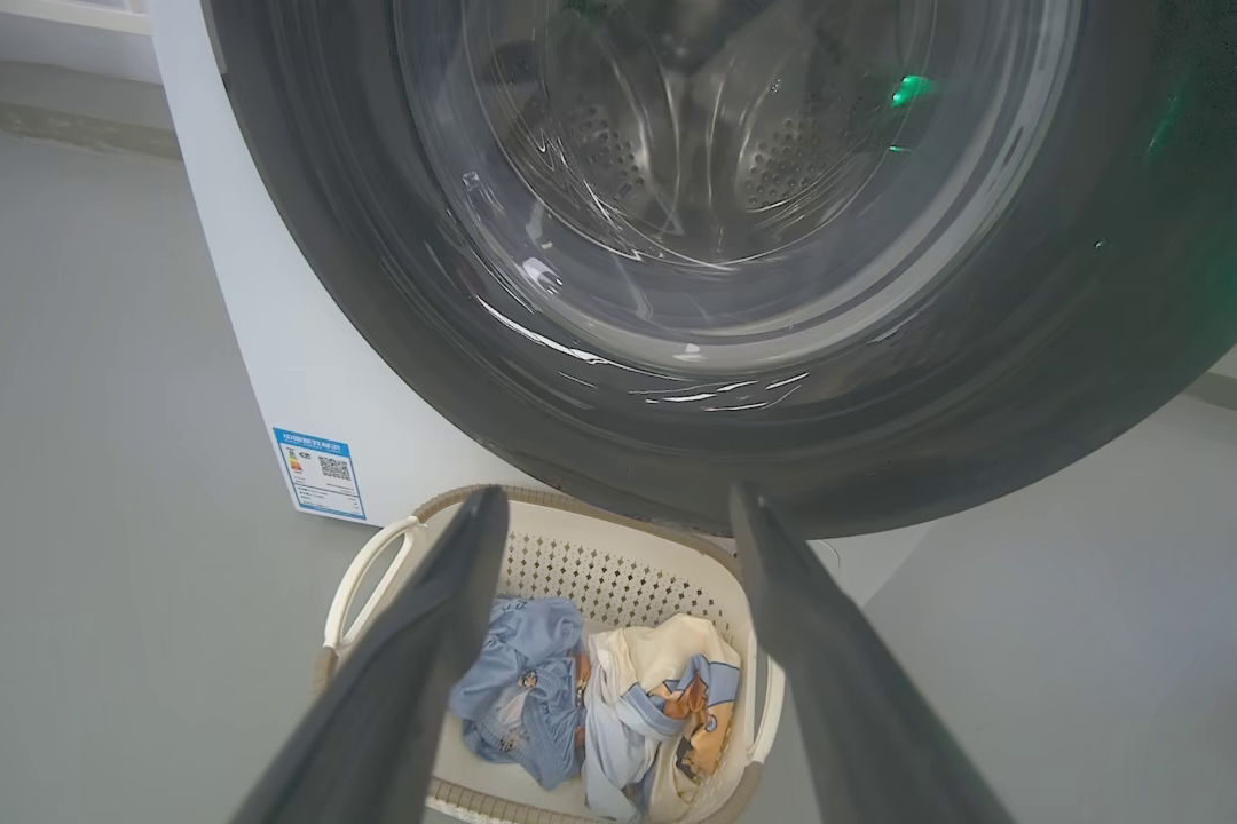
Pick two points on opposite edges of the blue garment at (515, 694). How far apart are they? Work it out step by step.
Actual size ≈ 12.7 cm
Opposite edges: (514, 762), (518, 599)
Size in the image = √((518 − 514)² + (762 − 599)²) = 163 px
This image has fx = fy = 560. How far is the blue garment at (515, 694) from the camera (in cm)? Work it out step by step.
Depth = focal length × actual size / size in the image = 560 × 12.7 / 163 = 43.6 cm
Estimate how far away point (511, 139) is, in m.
0.34
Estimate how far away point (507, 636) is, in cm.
42.0
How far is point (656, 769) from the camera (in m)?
0.40
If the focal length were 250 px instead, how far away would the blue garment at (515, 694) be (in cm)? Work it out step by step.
Depth = focal length × actual size / size in the image = 250 × 12.7 / 163 = 19.5 cm
